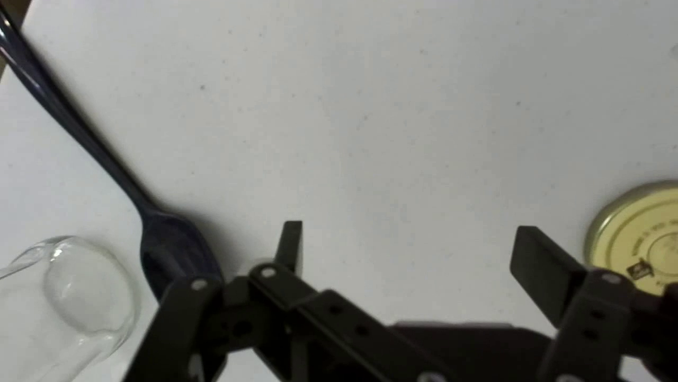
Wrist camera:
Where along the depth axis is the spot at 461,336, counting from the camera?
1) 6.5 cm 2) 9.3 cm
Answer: 2
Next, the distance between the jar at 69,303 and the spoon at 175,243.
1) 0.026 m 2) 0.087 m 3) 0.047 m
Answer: 2
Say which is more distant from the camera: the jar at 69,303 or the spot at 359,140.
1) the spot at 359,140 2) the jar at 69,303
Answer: 2
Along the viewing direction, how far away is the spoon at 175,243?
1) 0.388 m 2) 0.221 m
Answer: 2
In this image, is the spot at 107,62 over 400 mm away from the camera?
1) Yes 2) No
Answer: 2
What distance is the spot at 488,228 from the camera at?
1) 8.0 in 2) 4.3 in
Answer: 1
